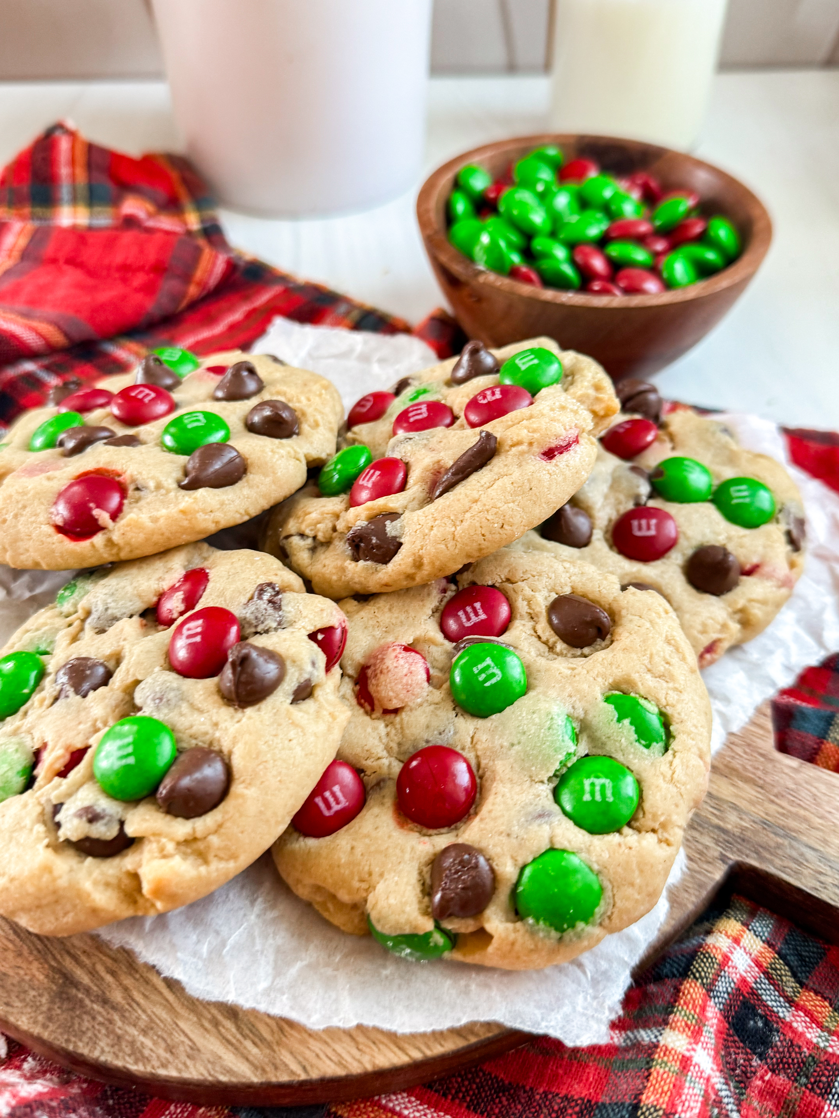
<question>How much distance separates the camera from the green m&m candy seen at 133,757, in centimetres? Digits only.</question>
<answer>20</answer>
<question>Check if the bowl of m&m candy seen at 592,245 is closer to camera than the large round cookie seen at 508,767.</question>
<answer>No</answer>
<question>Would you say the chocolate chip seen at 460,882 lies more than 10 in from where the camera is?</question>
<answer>No</answer>
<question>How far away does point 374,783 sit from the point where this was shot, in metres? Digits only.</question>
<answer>0.22</answer>
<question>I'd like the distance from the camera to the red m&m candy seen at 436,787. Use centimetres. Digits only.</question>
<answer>21</answer>
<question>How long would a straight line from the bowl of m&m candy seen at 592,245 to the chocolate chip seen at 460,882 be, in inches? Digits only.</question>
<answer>7</answer>
